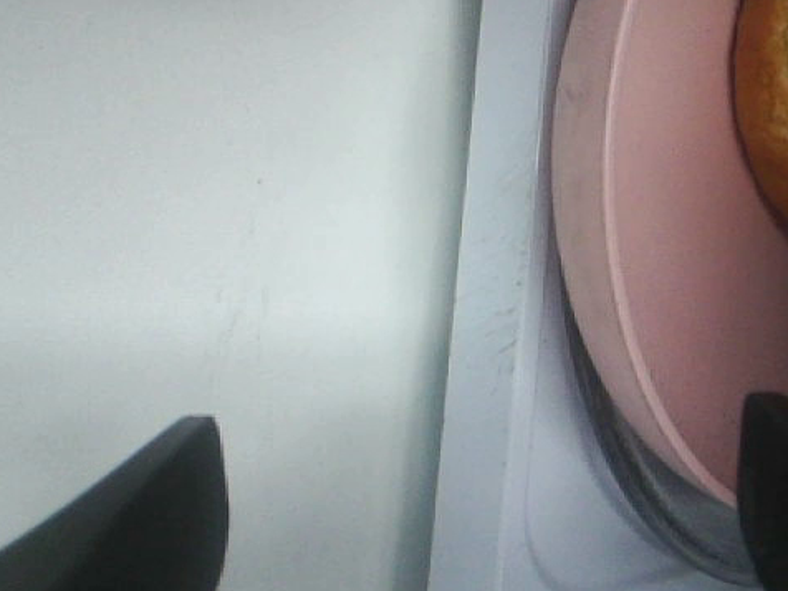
remaining stroke from fingertips to the round pink plate near (709, 305) (cm): 13.0
the round pink plate near (709, 305) horizontal side vs hand: right
